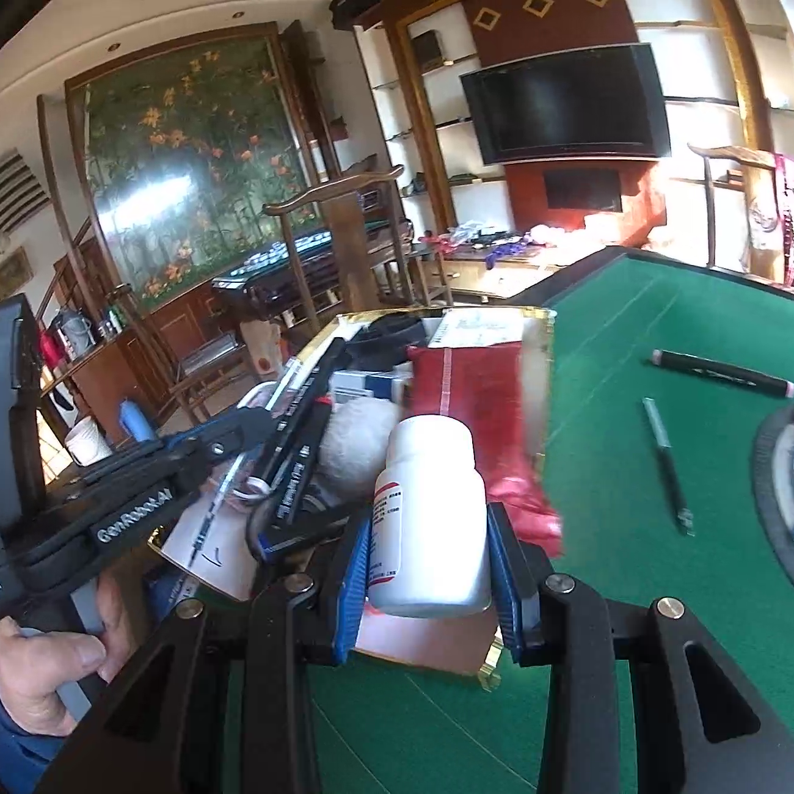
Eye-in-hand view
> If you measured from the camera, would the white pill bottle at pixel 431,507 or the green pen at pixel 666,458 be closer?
the white pill bottle
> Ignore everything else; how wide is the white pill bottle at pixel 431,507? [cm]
about 3.3 centimetres
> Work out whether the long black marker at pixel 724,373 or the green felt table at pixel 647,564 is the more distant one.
the long black marker
